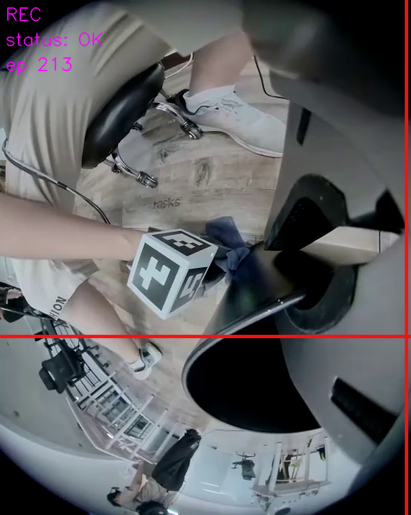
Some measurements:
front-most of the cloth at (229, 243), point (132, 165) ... the cloth at (229, 243)
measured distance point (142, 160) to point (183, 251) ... 47.3 centimeters
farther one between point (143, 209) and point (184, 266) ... point (143, 209)
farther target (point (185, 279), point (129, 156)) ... point (129, 156)
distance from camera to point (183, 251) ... 11.0 centimeters
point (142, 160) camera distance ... 34.9 centimeters
